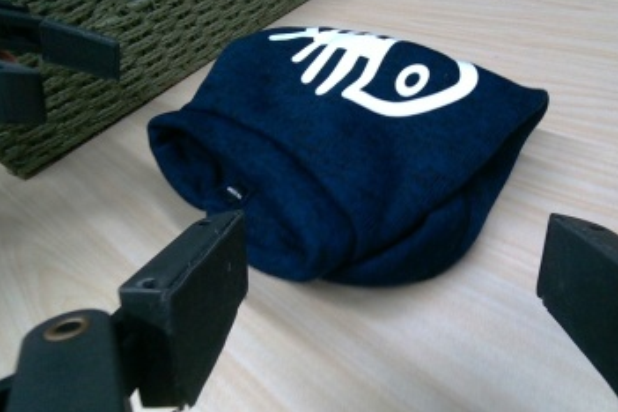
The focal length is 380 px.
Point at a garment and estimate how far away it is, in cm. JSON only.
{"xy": [361, 150], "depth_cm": 19.4}
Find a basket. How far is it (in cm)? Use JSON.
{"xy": [161, 44], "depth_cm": 34.2}
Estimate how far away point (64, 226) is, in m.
0.261
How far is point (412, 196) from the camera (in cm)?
17.9
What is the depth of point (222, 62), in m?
0.261
